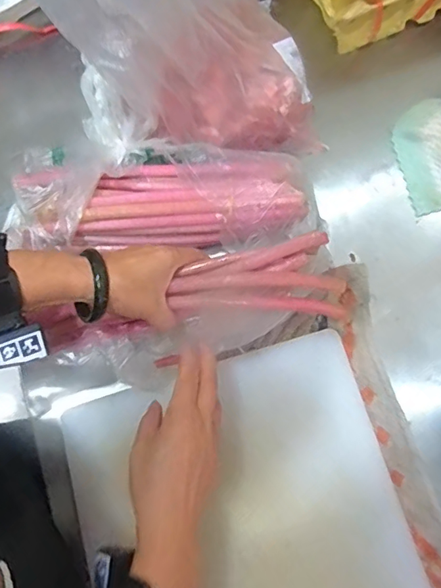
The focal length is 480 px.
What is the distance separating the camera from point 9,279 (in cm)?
38.3

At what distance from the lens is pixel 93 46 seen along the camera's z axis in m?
0.433

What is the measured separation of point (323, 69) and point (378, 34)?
0.396 feet

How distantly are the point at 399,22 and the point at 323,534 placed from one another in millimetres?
641

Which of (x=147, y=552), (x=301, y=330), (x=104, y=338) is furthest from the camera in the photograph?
(x=301, y=330)

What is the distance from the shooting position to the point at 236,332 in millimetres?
495

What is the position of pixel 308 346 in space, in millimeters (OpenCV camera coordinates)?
(98, 56, 549)

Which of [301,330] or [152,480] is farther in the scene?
[301,330]

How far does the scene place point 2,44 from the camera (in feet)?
2.079

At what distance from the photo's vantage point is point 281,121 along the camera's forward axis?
0.541 meters

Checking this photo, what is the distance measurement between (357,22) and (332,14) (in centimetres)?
4.3

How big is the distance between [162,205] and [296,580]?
0.406 meters

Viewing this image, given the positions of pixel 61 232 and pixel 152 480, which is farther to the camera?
pixel 61 232

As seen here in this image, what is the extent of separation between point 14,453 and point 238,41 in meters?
0.511

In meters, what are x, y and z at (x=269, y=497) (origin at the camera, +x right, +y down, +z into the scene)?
(0.050, 0.208, 0.527)

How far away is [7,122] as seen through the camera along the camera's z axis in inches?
24.44

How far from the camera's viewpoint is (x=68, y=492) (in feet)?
1.787

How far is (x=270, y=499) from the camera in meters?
0.526

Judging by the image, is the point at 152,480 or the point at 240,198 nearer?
the point at 152,480

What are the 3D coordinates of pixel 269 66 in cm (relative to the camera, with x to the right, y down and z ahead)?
(5.4, -25.6, 51.6)

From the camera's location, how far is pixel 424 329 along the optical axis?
2.010 feet

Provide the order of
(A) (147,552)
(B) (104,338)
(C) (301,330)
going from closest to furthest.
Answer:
(A) (147,552) → (B) (104,338) → (C) (301,330)

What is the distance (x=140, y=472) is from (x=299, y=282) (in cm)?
22.0
